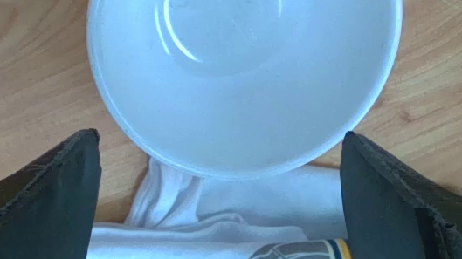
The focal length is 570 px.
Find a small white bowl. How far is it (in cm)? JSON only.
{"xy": [244, 17], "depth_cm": 24.4}
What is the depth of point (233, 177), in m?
0.219
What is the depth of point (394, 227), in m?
0.101
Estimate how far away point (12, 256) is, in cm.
8.7
